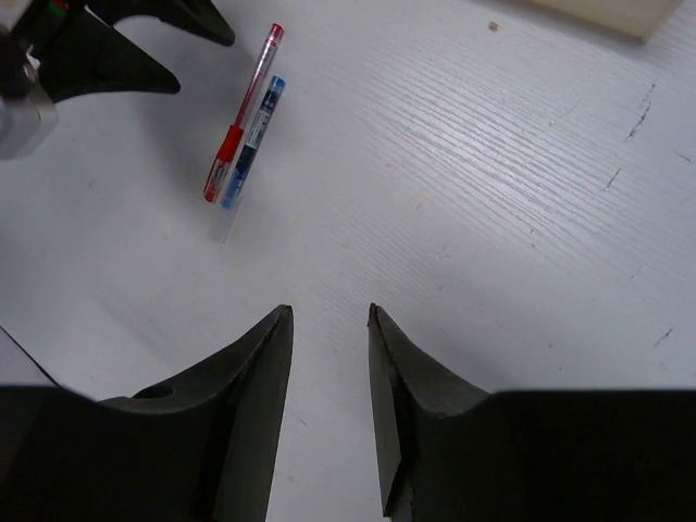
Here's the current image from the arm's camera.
Input: what is distance of the spot at pixel x=607, y=277 to the camera
Give it in mm. Say it as you would aloud.
Output: two hundred seventy-two millimetres
Input: From the viewpoint of this shot, is the spot at pixel x=108, y=345 under 900 millimetres away? True or false?
Output: true
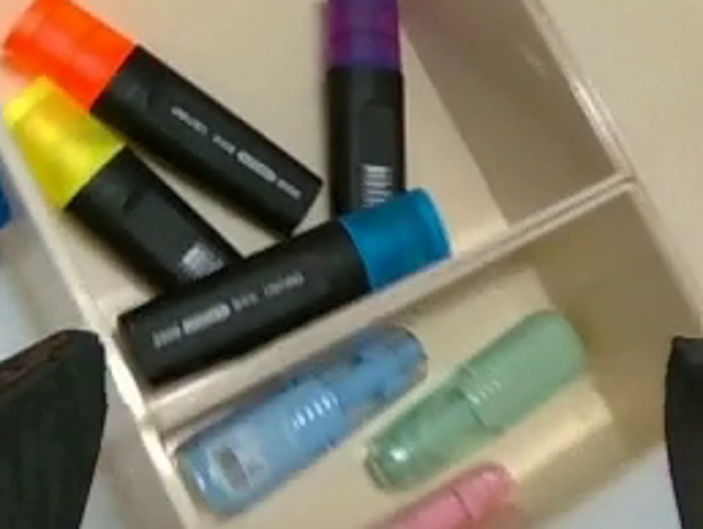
Input: what is distance of the spot at pixel x=587, y=391 to the camera
Give it in mm. Say it as you would aloud.
Output: three hundred seventy-six millimetres
Input: From the viewpoint of this shot, is the spot at pixel x=1, y=254 under 200 millimetres away? True or false?
Output: false
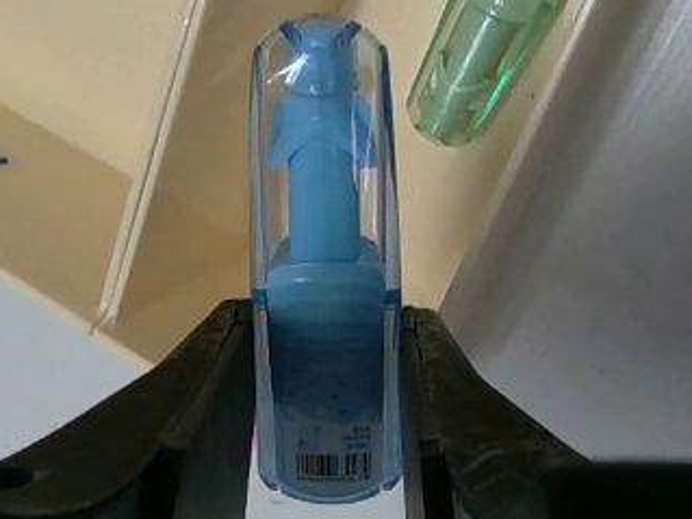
Input: what is distance of the spot at pixel x=432, y=298 to the camera
Give it in mm. Say it as you would aloud.
Output: two hundred forty-eight millimetres
Input: From the viewpoint of this shot, is the spot at pixel x=547, y=355 under 460 millimetres away? True or false?
Output: true
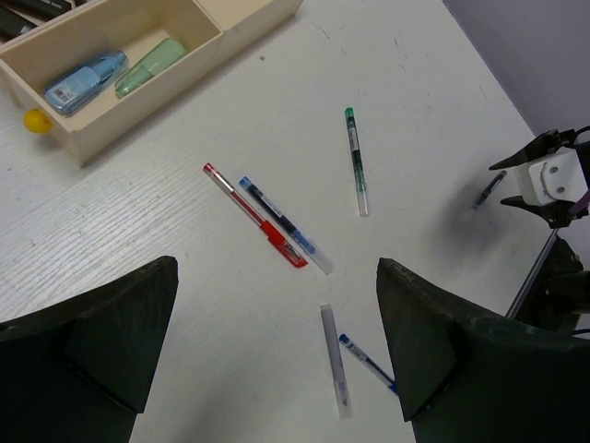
Input: what is distance of the spot at pixel x=16, y=300 to the camera
Give it in mm. Say it as you would aloud.
Output: two hundred eighty-six millimetres
Input: From the viewpoint of this shot, is the spot at pixel x=348, y=262 under 700 millimetres away? True or false?
Output: true
